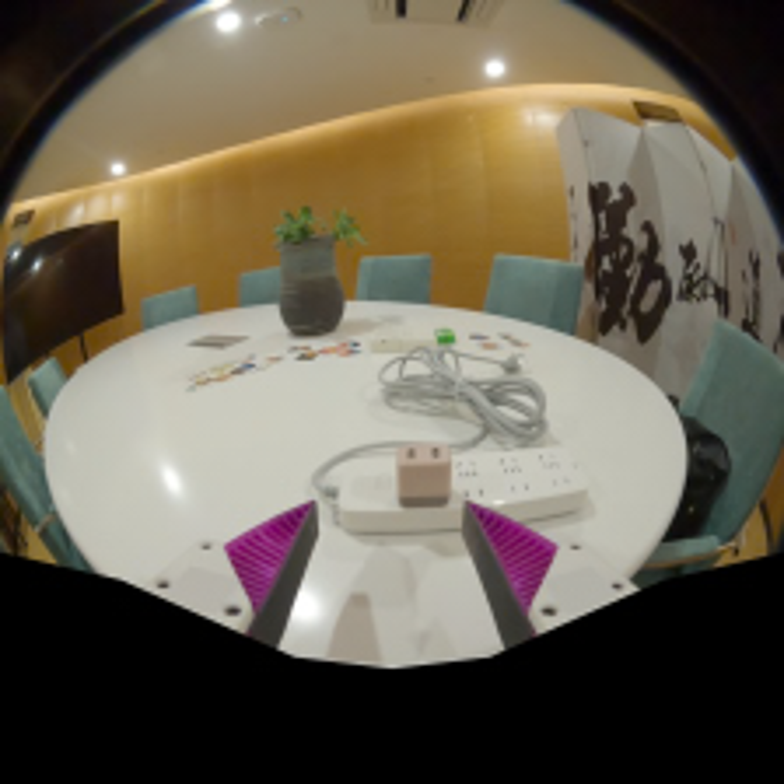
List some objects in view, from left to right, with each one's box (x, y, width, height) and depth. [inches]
1. teal chair: [140, 287, 60, 42], 67.9 in
2. teal chair: [238, 266, 42, 42], 73.7 in
3. green leafy plant: [273, 206, 95, 42], 28.3 in
4. dark gray vase: [276, 234, 67, 102], 31.2 in
5. white power strip: [340, 448, 248, 88], 9.4 in
6. teal chair: [357, 256, 73, 48], 68.2 in
7. white power strip: [368, 326, 70, 28], 27.1 in
8. pink power adapter: [396, 444, 56, 64], 8.4 in
9. small green box: [434, 329, 21, 17], 28.2 in
10. teal chair: [483, 256, 101, 80], 48.9 in

